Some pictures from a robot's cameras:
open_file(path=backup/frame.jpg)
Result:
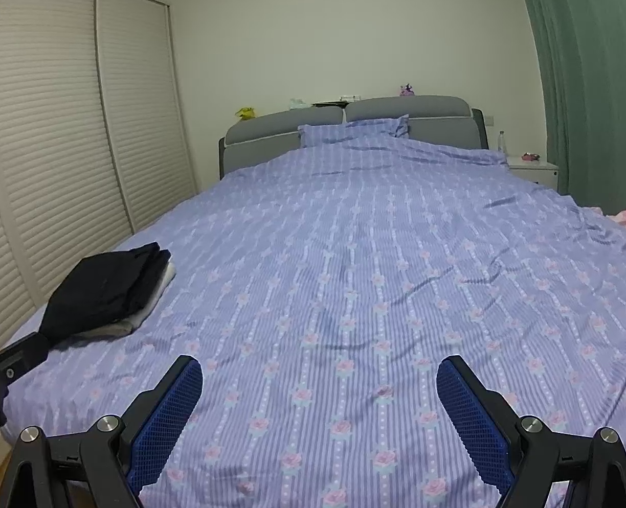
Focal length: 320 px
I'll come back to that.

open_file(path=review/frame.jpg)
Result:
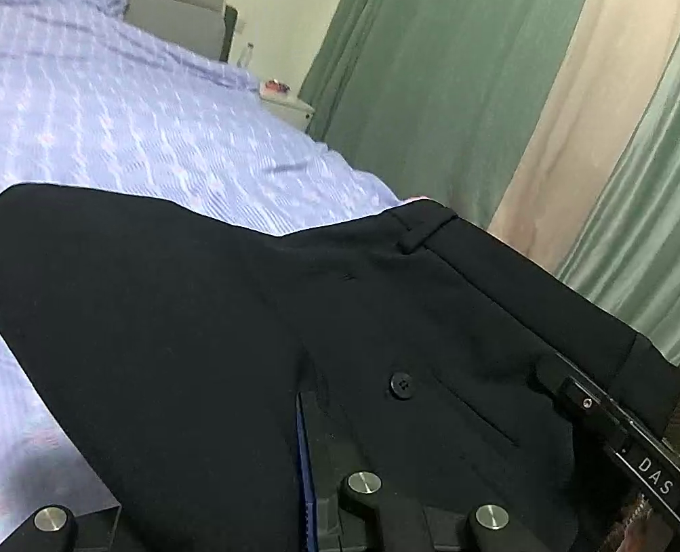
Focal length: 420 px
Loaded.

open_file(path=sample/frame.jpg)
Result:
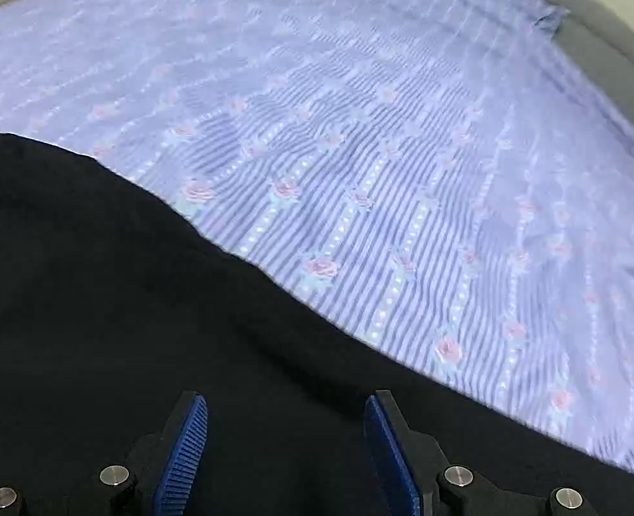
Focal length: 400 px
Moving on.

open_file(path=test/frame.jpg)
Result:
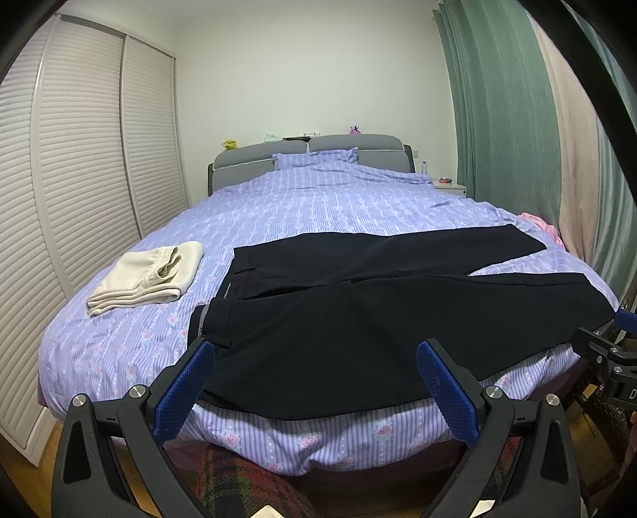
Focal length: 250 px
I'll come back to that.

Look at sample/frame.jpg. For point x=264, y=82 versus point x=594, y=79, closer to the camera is point x=264, y=82.
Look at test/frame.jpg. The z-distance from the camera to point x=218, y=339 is 0.33 m.
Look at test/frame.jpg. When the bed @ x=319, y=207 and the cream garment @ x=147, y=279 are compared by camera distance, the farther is the bed.
